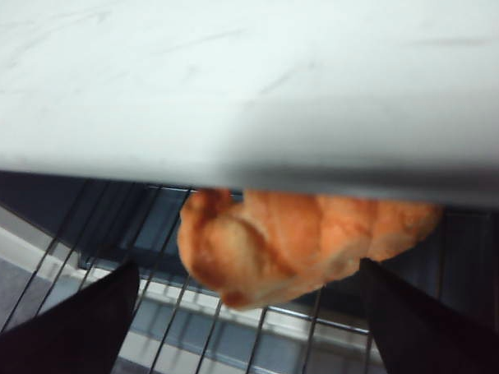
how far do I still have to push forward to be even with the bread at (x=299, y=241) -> Estimated 1.5 centimetres.
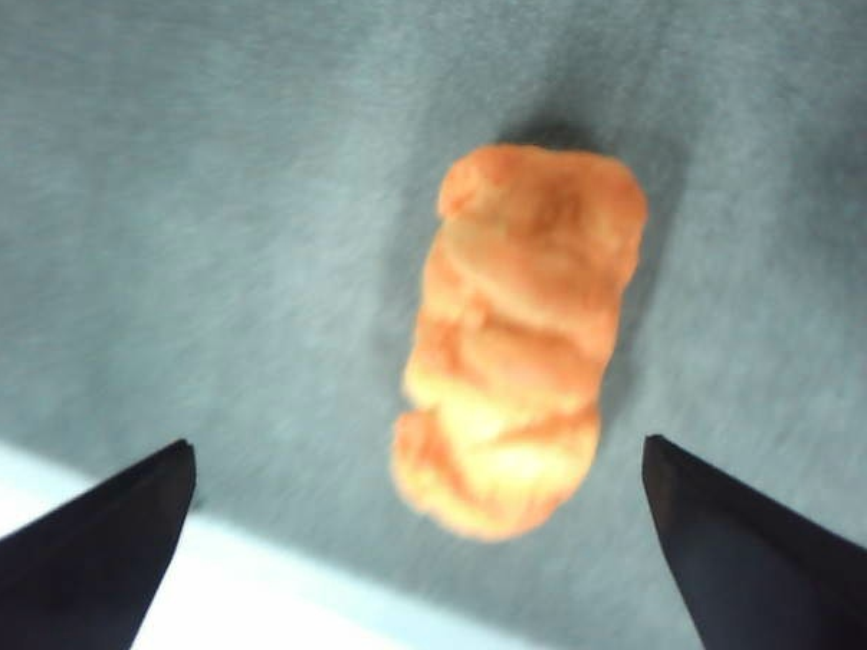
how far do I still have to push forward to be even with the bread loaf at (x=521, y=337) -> Estimated 4.6 centimetres.
